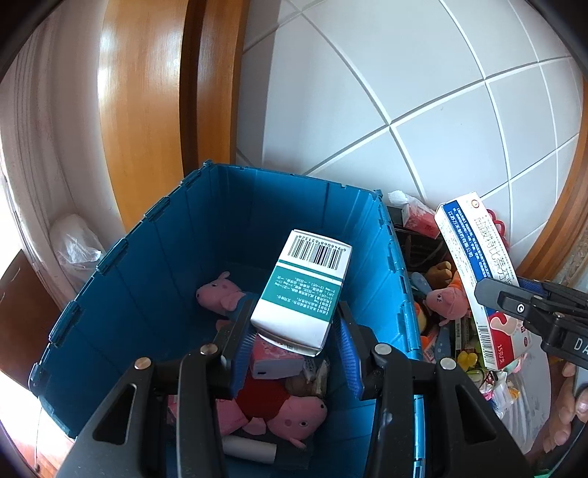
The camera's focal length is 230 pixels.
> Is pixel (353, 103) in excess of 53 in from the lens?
no
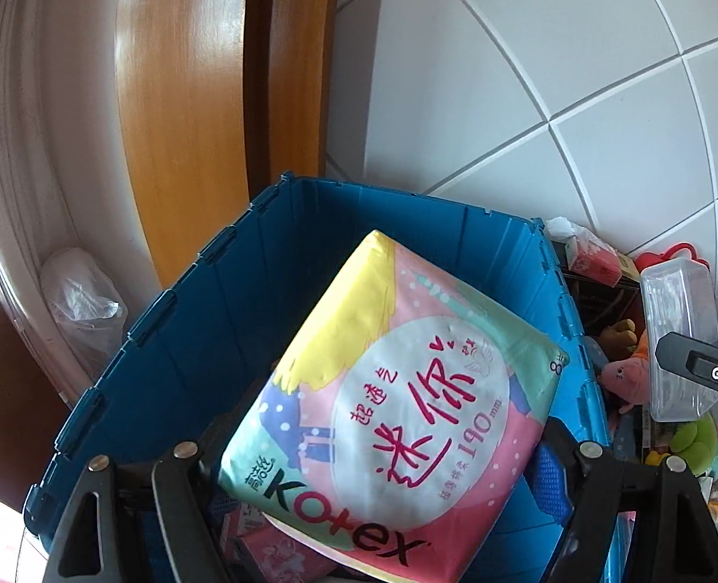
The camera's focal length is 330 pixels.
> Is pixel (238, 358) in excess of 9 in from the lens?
yes
